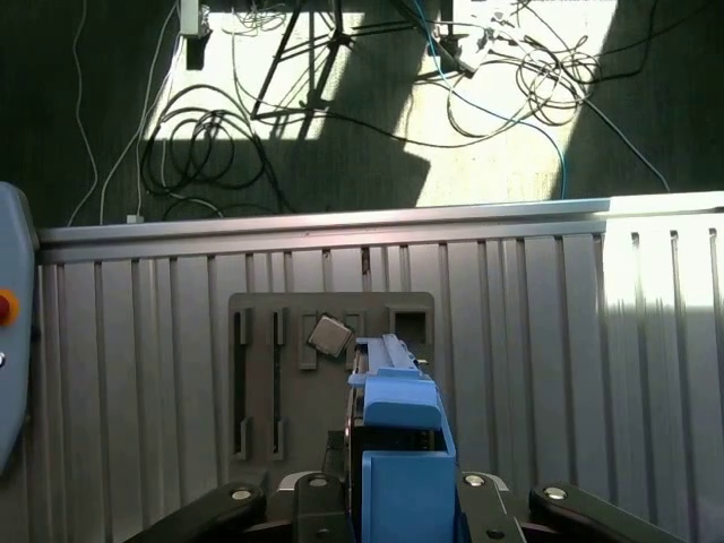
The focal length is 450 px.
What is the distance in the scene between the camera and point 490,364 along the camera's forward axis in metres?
0.457

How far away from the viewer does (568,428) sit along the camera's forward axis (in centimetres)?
45.4

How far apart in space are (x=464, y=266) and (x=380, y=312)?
0.099 meters

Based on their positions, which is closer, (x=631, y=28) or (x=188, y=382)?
(x=188, y=382)

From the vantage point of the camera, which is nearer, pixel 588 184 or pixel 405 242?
pixel 405 242

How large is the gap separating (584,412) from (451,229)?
231 millimetres

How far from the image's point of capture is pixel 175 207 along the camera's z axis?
52.01 inches

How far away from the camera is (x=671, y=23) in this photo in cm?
129.9

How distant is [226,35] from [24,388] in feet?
4.003

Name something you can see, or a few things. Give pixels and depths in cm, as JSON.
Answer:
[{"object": "ribbed table", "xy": [544, 372], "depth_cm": 45.6}, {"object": "grey fixture plate", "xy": [327, 372], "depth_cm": 44.6}, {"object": "small square chip", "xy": [329, 334], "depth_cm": 43.7}]

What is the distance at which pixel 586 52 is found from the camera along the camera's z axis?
51.60 inches

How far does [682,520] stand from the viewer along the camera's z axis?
0.450 meters

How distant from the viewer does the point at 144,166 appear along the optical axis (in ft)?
4.359

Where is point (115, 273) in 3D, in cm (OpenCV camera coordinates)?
(-25.7, -0.4, 46.3)

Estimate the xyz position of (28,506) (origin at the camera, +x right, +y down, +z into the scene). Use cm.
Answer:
(-34.4, 23.6, 45.7)

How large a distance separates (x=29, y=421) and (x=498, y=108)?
1312mm

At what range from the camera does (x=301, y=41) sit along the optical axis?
4.319 feet
